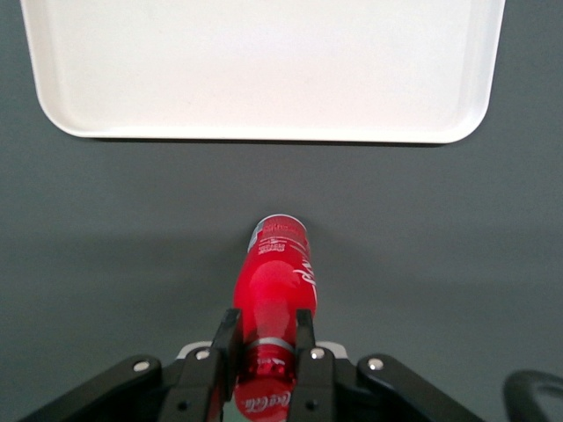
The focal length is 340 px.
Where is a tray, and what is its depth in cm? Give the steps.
Position in the image: (265, 132)
Opposite edges: (33, 72), (493, 72)
Span in pixels = 493 − 33 = 460 px
True span ≈ 39.2 cm
Depth = focal length × true span ÷ span in pixels = 340 × 39.2 ÷ 460 = 29.0 cm
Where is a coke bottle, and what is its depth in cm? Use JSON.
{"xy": [274, 300], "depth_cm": 16.6}
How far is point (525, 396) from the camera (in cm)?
37.6
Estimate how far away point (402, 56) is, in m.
0.289
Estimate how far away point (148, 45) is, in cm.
28.1
